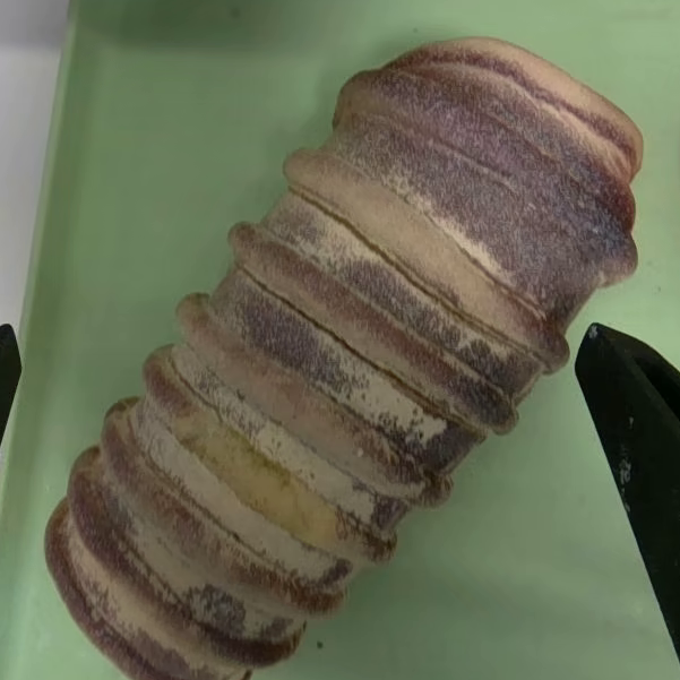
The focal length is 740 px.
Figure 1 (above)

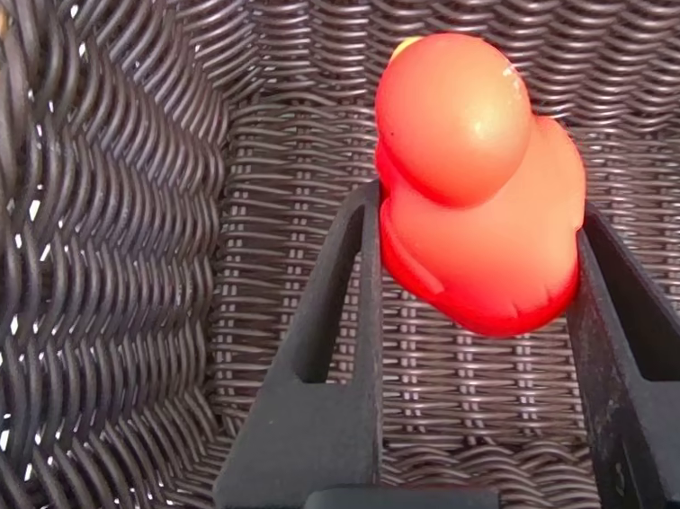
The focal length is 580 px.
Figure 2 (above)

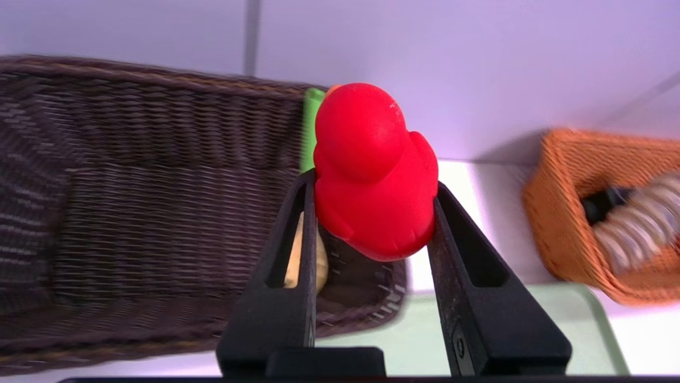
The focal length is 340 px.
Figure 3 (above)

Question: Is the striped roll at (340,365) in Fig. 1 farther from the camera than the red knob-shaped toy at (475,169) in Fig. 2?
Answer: Yes

